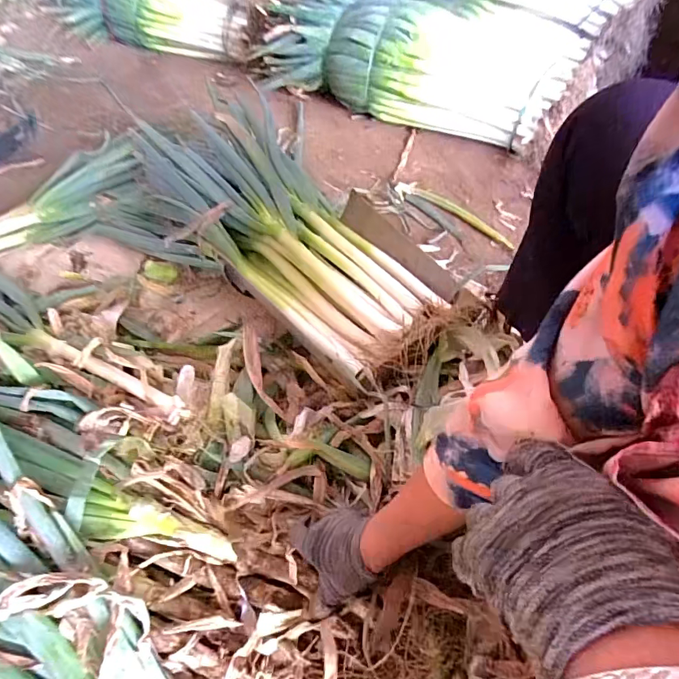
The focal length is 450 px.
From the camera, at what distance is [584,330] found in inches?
9.67

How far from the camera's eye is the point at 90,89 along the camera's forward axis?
1389 mm

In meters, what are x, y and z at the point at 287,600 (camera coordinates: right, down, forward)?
(-0.059, 0.295, 0.503)

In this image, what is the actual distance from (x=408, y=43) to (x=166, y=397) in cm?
104.6

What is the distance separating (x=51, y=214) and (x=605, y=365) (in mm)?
1127

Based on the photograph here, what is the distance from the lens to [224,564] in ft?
1.712

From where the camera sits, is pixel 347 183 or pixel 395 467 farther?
pixel 347 183

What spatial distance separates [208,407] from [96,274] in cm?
50.0

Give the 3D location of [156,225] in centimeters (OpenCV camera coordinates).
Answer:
(-39.2, -24.4, 94.8)

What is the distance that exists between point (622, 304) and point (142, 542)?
0.555 metres

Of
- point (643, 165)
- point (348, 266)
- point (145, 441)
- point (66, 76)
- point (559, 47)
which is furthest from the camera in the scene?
point (66, 76)

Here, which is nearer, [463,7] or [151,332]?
[151,332]

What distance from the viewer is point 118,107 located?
51.83 inches

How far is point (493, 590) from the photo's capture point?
201 mm

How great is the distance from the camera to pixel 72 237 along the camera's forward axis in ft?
3.191

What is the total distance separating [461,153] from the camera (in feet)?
3.774

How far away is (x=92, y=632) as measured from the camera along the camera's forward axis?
46.1cm

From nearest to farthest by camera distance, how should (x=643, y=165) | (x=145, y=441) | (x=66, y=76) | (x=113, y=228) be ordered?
1. (x=643, y=165)
2. (x=145, y=441)
3. (x=113, y=228)
4. (x=66, y=76)

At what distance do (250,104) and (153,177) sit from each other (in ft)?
2.297

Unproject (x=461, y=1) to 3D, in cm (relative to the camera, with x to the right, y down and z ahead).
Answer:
(32.0, -89.2, 119.4)

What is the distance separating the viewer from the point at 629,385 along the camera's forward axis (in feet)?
0.777

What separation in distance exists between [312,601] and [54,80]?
1.685 m

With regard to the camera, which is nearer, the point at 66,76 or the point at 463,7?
the point at 463,7
